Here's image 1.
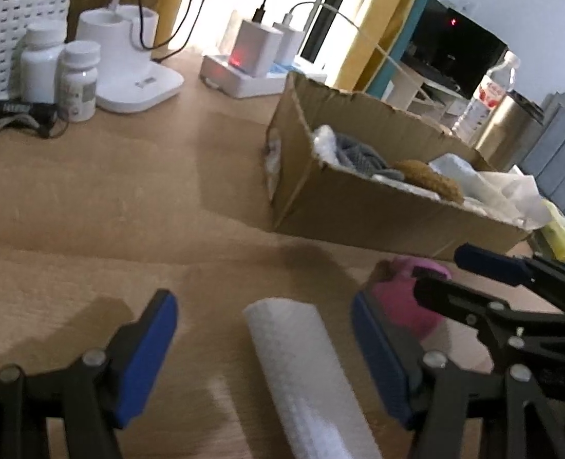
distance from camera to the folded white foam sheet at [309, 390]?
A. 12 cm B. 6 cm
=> A.
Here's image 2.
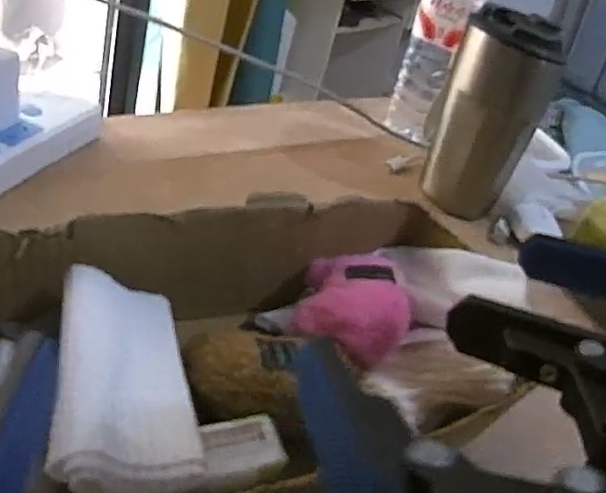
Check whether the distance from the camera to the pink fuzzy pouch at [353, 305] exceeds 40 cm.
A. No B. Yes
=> A.
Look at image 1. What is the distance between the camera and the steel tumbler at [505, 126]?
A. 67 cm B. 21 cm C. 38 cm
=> C.
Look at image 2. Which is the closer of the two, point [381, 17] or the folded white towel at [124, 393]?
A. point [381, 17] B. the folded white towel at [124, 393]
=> B.
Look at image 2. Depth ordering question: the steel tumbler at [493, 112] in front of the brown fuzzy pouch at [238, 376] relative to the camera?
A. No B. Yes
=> A.
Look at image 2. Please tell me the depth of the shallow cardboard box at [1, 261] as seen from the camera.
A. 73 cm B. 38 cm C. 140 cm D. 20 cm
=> D.
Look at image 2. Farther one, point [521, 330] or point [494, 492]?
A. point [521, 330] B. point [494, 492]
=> A.
